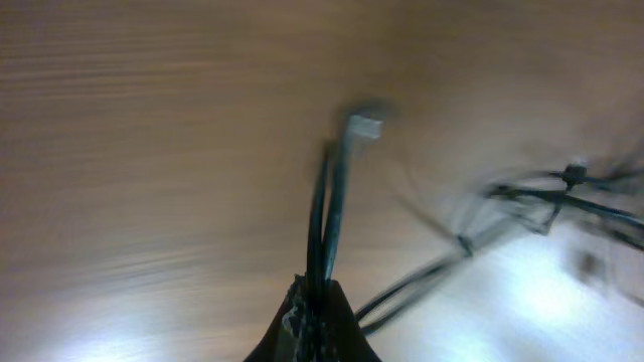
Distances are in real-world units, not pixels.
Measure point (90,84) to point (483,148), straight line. Approx. 35.0 cm
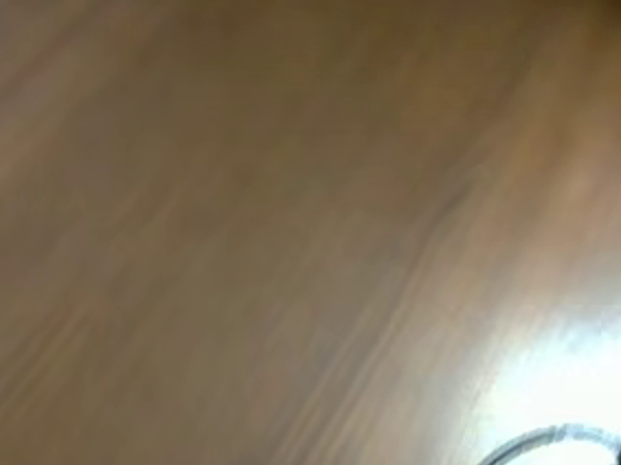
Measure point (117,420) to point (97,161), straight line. Approx. 17.8 cm
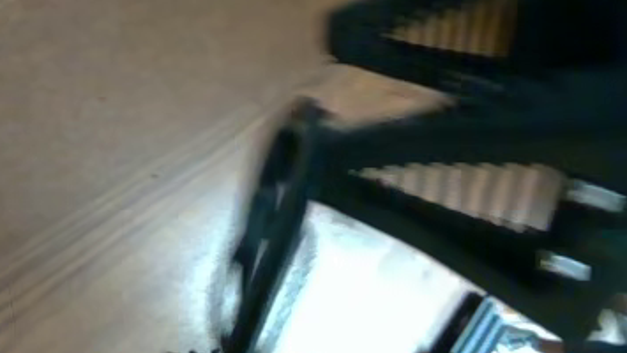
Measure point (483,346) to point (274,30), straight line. Approx. 42.6 cm
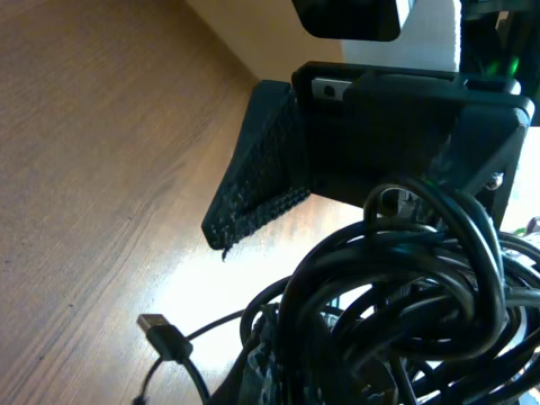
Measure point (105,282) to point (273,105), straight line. Approx. 34.0 cm
